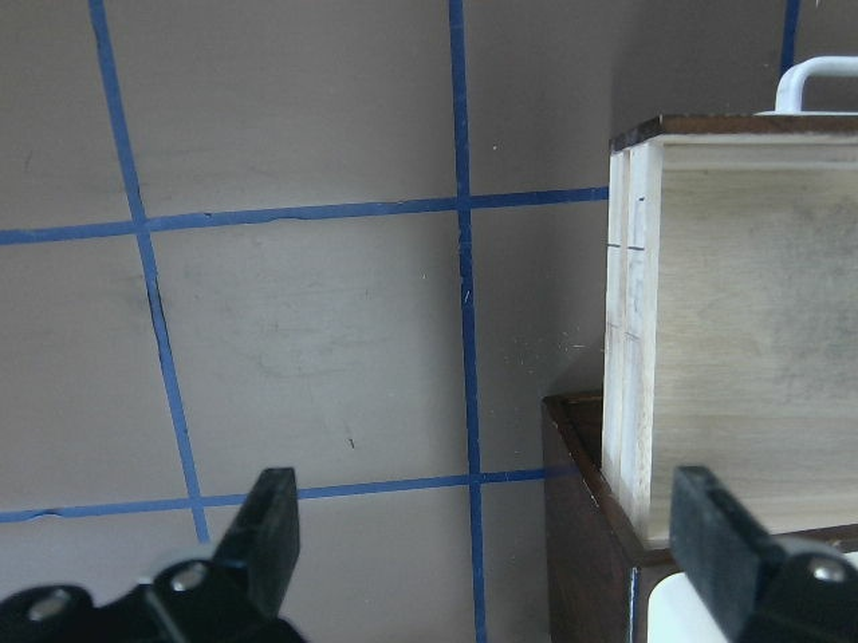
- how far sideways is the white bar handle from the tool tip
- Right 186 millimeters.
- Estimate how far from the lens the white bar handle is.
- 326 millimeters.
